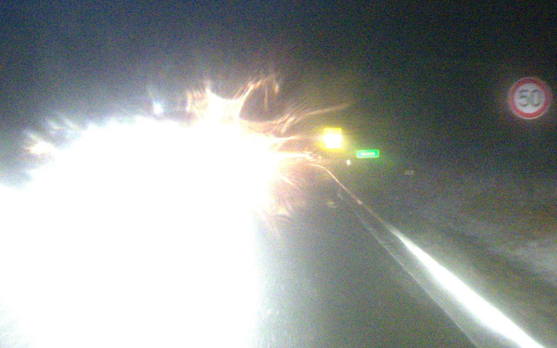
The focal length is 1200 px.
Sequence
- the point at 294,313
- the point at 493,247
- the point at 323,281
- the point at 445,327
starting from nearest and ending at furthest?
the point at 445,327 < the point at 294,313 < the point at 323,281 < the point at 493,247

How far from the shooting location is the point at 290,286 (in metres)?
14.0

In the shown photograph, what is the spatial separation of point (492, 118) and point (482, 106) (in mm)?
237

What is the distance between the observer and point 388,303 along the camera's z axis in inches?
479

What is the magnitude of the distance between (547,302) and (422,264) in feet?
18.6

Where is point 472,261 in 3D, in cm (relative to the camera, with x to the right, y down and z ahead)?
(266, 119, 1644)

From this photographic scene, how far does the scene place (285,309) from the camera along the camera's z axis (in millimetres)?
11734

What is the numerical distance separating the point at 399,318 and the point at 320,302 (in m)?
1.51

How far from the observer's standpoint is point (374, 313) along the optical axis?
1127cm

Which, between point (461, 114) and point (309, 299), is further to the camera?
point (461, 114)

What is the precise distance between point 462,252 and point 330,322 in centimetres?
600

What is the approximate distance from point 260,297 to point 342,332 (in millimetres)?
2726

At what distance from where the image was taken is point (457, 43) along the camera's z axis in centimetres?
1717

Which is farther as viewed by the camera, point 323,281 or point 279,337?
point 323,281

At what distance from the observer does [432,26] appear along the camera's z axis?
17.2 meters

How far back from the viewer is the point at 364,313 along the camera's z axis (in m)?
11.5

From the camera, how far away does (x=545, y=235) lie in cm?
914

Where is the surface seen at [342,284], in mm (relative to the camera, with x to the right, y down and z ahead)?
(757, 1296, 14166)

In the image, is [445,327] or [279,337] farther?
[445,327]

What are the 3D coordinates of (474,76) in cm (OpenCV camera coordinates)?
(280, -139, 1717)

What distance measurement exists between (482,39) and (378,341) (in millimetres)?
8222

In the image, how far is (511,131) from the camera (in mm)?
17145

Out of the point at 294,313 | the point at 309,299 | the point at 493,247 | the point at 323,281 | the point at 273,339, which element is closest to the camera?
the point at 273,339
